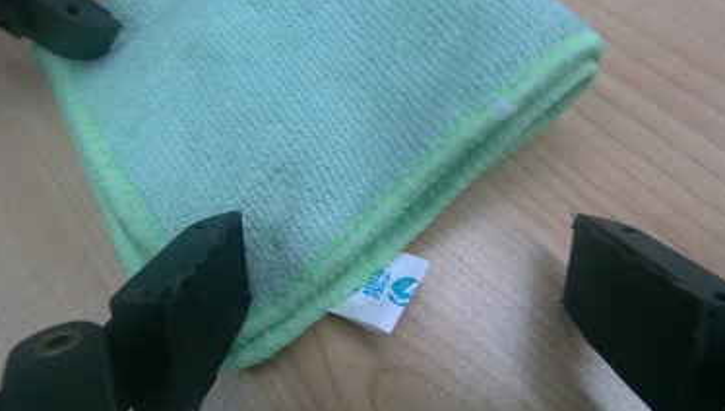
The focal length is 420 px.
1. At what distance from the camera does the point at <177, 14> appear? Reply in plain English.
Relative to the camera, the point at <177, 14> sits at a depth of 11.8 centimetres.
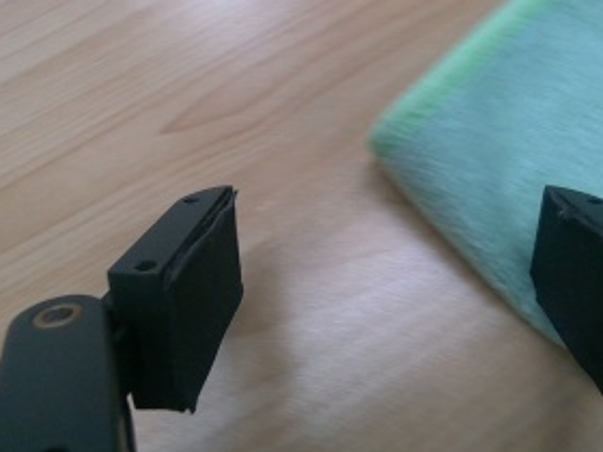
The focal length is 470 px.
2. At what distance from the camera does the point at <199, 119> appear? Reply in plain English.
Relative to the camera, the point at <199, 119> sits at a depth of 13.6 centimetres.
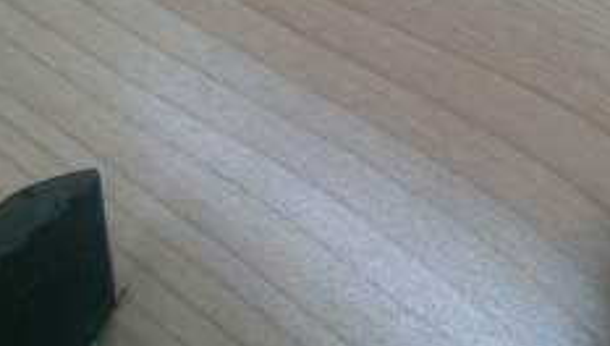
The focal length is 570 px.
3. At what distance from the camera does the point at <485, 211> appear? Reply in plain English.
Relative to the camera, the point at <485, 211> sits at a depth of 10.3 centimetres.
